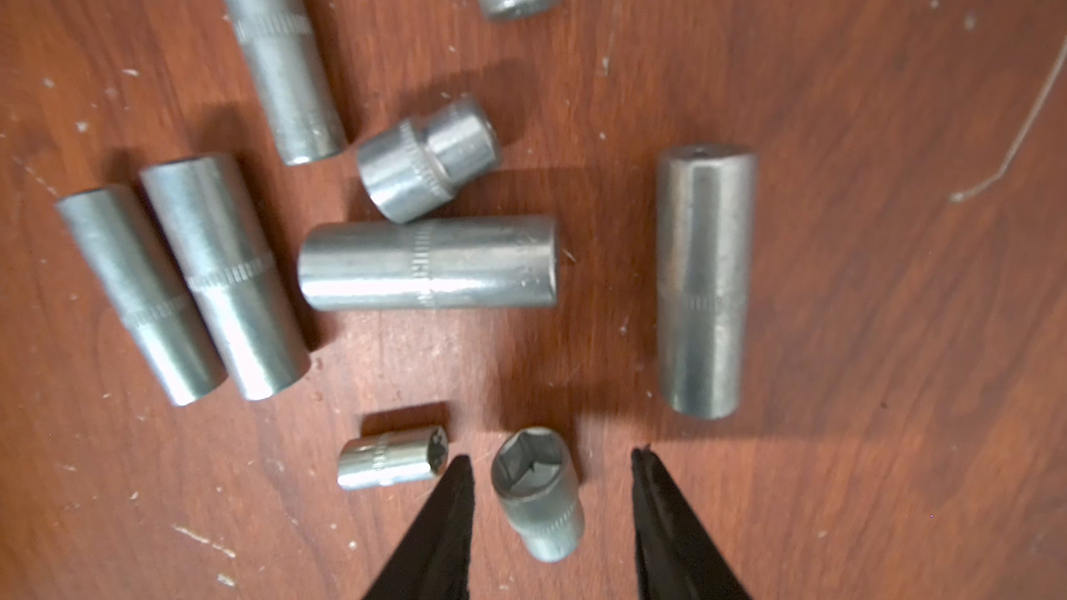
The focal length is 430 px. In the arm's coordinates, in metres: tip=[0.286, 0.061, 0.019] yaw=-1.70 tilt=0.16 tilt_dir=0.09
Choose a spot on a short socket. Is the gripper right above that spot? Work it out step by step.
Short socket: at (541, 495)
Spot straight below the gripper: (565, 482)
Error right in the picture ≈ -0.004 m
Error up in the picture ≈ 0.003 m
Picture right, in the arm's axes = (cos(yaw), sin(yaw)) = (cos(-1.70), sin(-1.70)) = (-0.129, -0.992)
Picture up, in the arm's axes = (-sin(yaw), cos(yaw)) = (0.992, -0.129)
Move = error right × picture right + error up × picture up = -0.004 × (-0.129, -0.992) + 0.003 × (0.992, -0.129) = (0.003, 0.004) m
New position = tip + move = (0.286, 0.061) + (0.003, 0.004) = (0.289, 0.065) m
Length of the move = √(0.003² + 0.004²) = 0.005 m
Lined up (within 0.02 m)? 0.005 < 0.02, so yes
